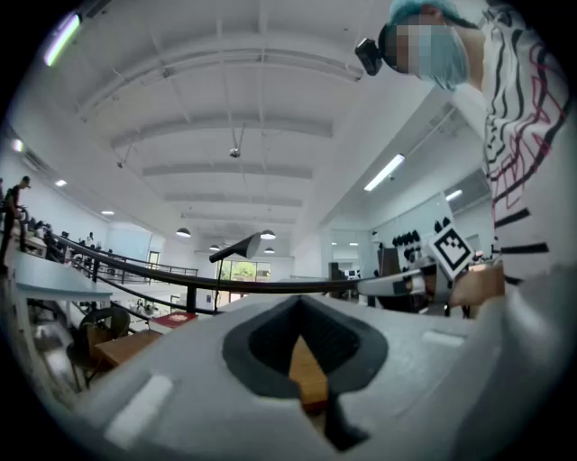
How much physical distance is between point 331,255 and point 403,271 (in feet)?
6.37

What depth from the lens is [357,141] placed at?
5.401 feet

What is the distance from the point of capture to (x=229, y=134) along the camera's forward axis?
2495mm

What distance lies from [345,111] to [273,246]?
6704mm

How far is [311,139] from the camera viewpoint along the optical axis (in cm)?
271.4

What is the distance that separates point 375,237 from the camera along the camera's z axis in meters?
3.84

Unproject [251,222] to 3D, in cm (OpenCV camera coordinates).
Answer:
(-201.7, -25.4, 615.1)

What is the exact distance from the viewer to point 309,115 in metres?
2.18

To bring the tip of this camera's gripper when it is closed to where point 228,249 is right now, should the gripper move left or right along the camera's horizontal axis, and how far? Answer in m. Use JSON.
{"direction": "left", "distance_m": 0.370}

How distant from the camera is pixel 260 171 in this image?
142.58 inches

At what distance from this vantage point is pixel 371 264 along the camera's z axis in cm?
386.7

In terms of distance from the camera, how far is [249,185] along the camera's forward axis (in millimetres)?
4303

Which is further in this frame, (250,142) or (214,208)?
(214,208)

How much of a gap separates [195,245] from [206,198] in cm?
329.2

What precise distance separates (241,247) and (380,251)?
132.0 cm

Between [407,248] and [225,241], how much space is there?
7697 millimetres

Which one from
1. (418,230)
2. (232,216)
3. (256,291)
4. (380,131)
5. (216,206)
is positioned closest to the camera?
(256,291)

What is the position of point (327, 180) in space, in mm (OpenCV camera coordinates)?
(735, -1060, 2869)

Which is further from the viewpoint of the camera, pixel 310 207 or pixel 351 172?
pixel 310 207

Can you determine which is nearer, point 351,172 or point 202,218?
point 351,172

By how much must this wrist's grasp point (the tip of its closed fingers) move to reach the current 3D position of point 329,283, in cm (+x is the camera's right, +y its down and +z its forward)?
(26.5, 37.6, 88.8)

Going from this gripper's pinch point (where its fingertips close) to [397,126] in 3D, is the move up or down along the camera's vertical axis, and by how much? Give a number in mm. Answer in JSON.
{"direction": "up", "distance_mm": 1012}

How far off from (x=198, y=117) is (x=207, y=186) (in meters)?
2.63

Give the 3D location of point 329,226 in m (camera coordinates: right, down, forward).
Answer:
(1.066, -0.056, 4.053)

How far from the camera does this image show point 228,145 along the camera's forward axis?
2.81 m

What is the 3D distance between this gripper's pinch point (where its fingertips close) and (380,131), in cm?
178.8

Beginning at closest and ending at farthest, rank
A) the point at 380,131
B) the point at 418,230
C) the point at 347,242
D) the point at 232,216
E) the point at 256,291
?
1. the point at 256,291
2. the point at 380,131
3. the point at 418,230
4. the point at 347,242
5. the point at 232,216
